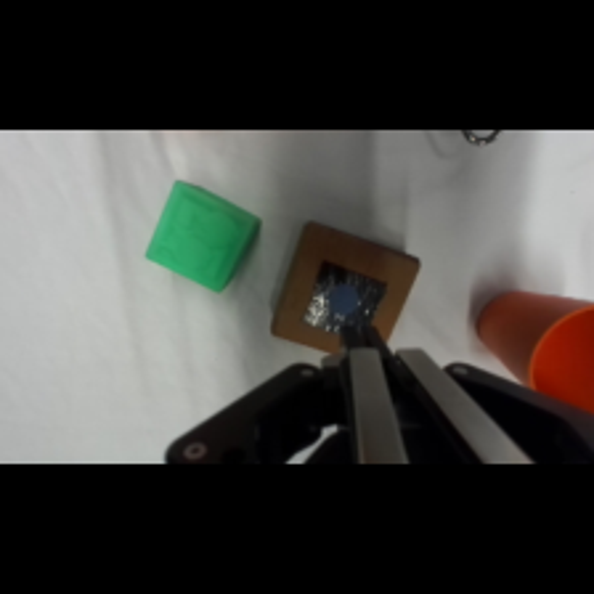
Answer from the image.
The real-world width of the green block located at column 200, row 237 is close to 5.7 centimetres.
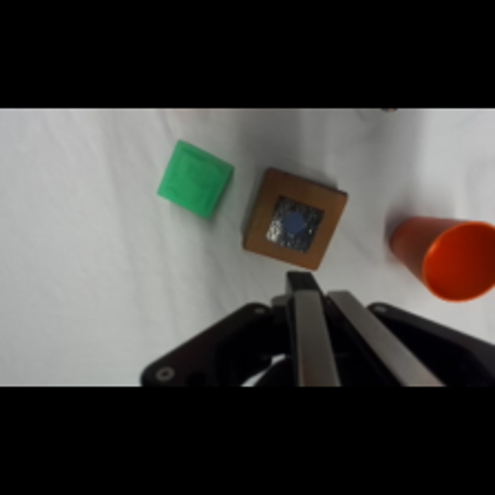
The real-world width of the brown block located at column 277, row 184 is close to 8.8 centimetres.
